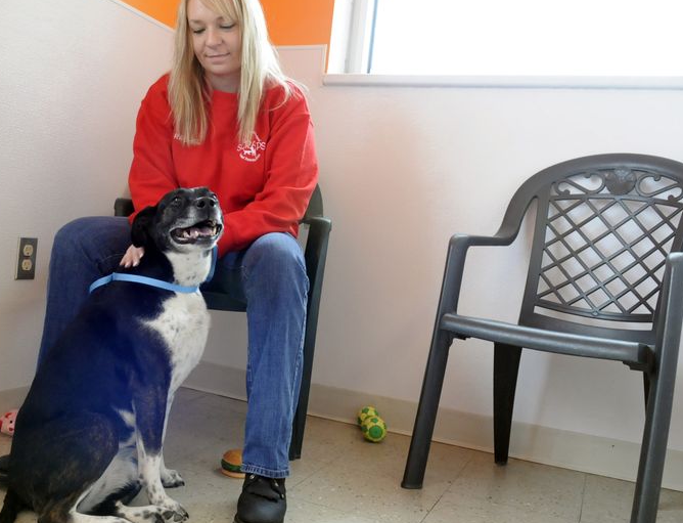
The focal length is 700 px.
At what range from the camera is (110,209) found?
2.24 meters

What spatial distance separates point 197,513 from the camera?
148cm

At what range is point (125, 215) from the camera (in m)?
1.99

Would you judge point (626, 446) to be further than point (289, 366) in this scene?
Yes

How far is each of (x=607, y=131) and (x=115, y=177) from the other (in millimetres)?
1536

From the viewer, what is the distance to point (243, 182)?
1.86 metres

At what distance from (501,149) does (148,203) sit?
1.10 m

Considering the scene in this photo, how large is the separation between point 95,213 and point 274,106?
27.7 inches

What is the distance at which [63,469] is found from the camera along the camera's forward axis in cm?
125

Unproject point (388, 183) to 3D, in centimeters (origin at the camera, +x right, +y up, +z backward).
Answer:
(16, 26, -234)

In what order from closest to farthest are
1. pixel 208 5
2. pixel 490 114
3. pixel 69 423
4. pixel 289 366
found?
pixel 69 423 < pixel 289 366 < pixel 208 5 < pixel 490 114

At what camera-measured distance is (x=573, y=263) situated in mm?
2136

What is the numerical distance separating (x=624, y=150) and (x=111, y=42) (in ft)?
5.22

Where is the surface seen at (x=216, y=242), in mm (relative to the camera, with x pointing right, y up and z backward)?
(-272, 42, -1507)

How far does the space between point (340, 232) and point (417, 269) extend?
0.98 ft

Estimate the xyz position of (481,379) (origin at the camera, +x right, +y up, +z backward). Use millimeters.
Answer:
(441, -372, -2232)

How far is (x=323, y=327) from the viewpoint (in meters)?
2.43

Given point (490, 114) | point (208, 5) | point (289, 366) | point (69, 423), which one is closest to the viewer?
point (69, 423)

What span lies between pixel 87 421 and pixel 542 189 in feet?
4.72

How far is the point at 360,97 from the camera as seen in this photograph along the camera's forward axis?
2387mm

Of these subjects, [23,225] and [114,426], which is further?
[23,225]

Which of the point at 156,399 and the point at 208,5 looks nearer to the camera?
the point at 156,399

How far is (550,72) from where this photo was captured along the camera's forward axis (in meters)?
2.37
